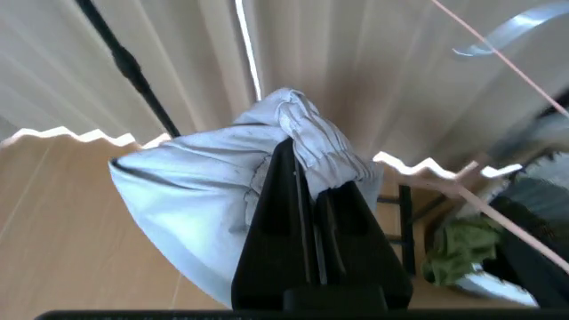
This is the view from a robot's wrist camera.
Measured from the camera, the spot at pixel <479, 75> is 0.76 m away.
Along the camera's viewing axis, the spot at pixel <421, 288> is 1.06 m out.
The difference in camera distance, the spot at pixel <67, 225> minus the spot at pixel <409, 265>, is 0.18 m.
As the crow flies, the spot at pixel <58, 174> to the spot at pixel <67, 225> is 0.29 m.
Taking depth into account, the spot at pixel <65, 165> and the spot at pixel <409, 265> are 1.62 m apart.
